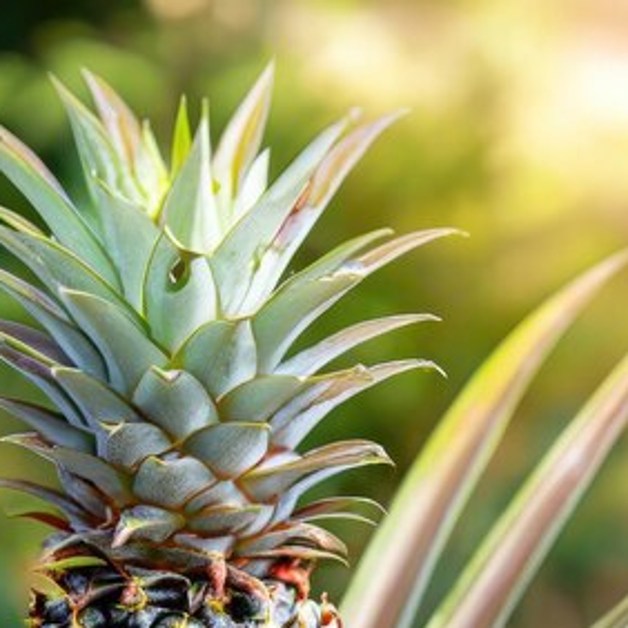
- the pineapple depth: 29.5 inches.
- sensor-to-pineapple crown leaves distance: 29.1 inches.
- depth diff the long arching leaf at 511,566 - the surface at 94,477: 5.0 inches.
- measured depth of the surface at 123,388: 29.4 inches.
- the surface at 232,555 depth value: 30.1 inches.
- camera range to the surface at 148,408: 29.1 inches.
